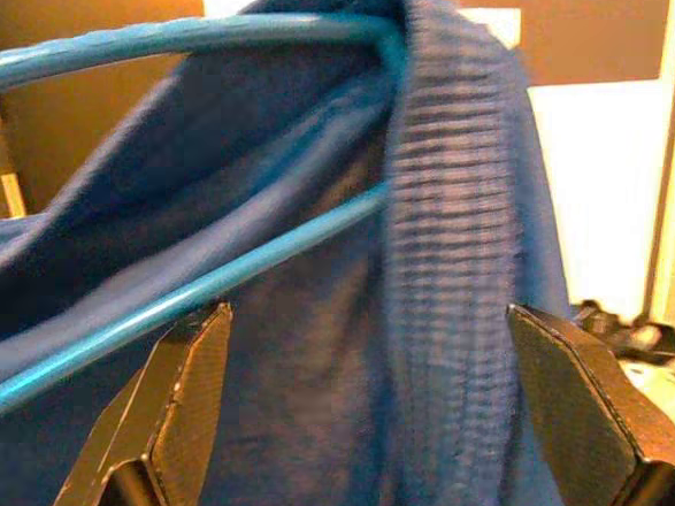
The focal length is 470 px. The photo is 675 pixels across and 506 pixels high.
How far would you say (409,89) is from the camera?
99 mm

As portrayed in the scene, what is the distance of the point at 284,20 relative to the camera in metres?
0.095

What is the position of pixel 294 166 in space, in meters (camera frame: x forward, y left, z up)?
(0.108, 0.010, 0.020)

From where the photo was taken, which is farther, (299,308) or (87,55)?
(299,308)

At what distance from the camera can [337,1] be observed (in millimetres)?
98

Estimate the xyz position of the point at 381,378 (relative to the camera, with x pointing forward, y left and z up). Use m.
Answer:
(0.124, -0.012, -0.034)

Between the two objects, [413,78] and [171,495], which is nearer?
[171,495]

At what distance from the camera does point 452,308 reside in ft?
0.352

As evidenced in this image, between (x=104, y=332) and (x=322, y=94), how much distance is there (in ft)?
0.231

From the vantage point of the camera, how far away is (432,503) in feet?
0.386

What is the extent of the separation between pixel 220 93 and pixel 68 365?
2.49 inches

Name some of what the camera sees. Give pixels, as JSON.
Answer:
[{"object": "hanger wires", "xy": [193, 35]}]

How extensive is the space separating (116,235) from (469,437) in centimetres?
9.5

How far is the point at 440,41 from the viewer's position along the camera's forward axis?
0.320 ft

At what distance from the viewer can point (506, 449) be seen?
108 mm

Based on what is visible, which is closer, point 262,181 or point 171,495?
point 171,495

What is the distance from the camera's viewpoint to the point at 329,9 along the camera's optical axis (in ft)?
0.325

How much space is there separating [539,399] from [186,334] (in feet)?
0.233
